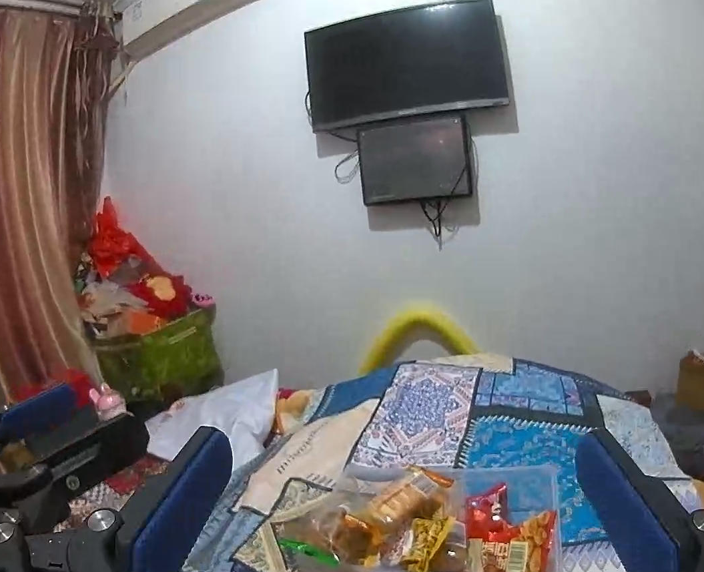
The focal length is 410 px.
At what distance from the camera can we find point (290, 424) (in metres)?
0.943

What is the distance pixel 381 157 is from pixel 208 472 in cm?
141.9

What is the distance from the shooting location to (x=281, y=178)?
1.653 metres

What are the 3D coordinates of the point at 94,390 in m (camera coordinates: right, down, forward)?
(-0.782, 0.290, 1.036)

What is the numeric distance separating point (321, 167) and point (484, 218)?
2.139ft

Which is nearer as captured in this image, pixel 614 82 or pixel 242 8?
pixel 614 82

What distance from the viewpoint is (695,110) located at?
3.327ft

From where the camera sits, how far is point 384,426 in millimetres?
652

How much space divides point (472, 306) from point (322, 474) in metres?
1.062

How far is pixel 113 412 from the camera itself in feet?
3.253

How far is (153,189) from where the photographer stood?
75.21 inches

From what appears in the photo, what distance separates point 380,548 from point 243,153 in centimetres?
166.0

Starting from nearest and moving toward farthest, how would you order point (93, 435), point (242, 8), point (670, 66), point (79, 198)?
point (93, 435) < point (670, 66) < point (242, 8) < point (79, 198)

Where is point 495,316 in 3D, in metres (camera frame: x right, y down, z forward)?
(0.530, 0.108, 1.467)

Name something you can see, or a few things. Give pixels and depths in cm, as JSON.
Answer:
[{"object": "small yellow packet", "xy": [428, 544], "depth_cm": 30.5}, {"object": "orange-wrapped cracker pack", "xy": [404, 498], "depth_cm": 35.3}]

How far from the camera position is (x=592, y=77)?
3.769 ft

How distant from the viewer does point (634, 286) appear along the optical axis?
1.249 metres

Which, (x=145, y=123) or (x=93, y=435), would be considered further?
(x=145, y=123)
